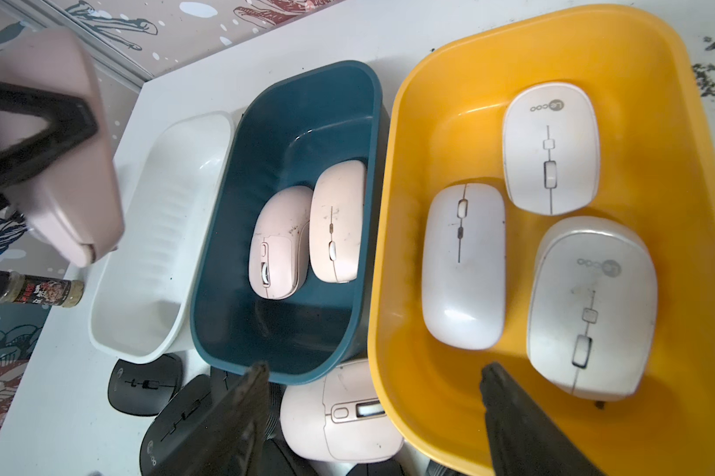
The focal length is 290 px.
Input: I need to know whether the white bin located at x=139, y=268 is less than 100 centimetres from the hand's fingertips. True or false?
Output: True.
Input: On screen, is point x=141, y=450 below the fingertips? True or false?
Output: True.
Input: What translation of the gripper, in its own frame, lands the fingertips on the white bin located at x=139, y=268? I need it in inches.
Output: Left 11.4 inches, down 5.1 inches, forward 8.8 inches.
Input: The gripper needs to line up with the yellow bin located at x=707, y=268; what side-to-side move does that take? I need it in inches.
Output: Right 5.8 inches.
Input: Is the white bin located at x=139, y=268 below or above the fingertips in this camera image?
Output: Above.
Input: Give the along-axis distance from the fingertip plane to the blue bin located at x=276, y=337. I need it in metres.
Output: Approx. 0.133 metres.
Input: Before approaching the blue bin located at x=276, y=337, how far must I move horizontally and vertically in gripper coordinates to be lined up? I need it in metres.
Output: Left 0.093 metres, down 0.134 metres.
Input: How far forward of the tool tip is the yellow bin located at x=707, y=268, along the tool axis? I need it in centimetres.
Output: Approx. 4.5 centimetres.
